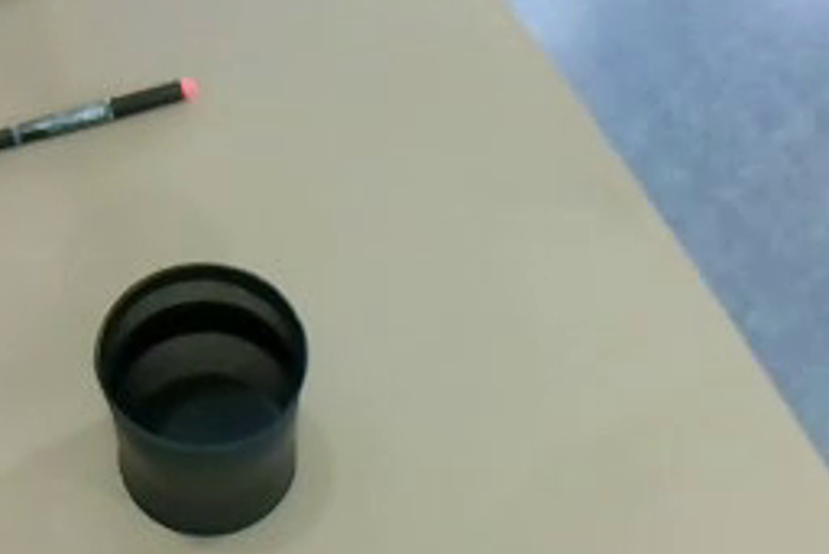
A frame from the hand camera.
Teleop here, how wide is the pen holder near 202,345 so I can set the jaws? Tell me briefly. Maybe 8.4 cm.
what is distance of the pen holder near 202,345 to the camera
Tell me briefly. Maybe 51.7 cm.
